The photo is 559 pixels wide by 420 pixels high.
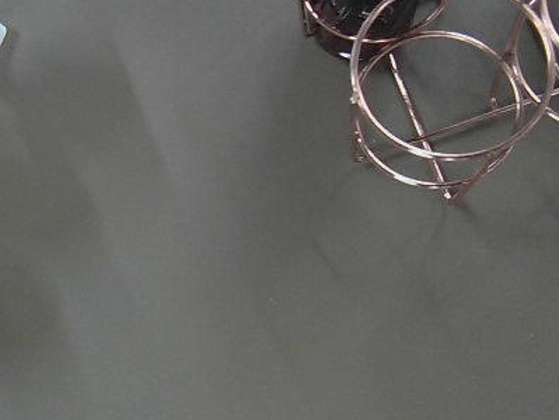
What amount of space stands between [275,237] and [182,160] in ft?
0.259

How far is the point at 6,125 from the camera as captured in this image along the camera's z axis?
1.429 feet

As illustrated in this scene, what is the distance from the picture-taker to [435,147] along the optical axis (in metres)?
0.405

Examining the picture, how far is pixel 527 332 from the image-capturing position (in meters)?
0.382

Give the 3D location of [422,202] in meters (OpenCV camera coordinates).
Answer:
(0.085, -0.005, 0.401)

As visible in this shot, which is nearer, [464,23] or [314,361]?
[314,361]

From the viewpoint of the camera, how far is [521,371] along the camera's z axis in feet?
1.241

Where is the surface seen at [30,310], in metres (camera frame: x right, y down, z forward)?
(-0.161, 0.065, 0.411)

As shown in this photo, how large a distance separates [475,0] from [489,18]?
0.015 metres

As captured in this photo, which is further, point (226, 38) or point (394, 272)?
point (226, 38)

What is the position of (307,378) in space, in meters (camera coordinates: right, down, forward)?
(0.016, 0.100, 0.388)

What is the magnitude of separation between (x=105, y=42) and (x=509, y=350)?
1.053 feet

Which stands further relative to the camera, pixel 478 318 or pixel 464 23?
pixel 464 23

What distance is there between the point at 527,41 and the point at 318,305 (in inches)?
8.13

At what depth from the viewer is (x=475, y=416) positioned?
37.6 centimetres

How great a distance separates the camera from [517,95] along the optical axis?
0.347 meters

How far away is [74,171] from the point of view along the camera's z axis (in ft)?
1.394

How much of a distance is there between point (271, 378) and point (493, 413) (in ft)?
0.414

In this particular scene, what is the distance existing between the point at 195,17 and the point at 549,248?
0.265 meters

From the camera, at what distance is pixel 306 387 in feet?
1.270

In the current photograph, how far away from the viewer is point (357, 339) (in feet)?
1.278
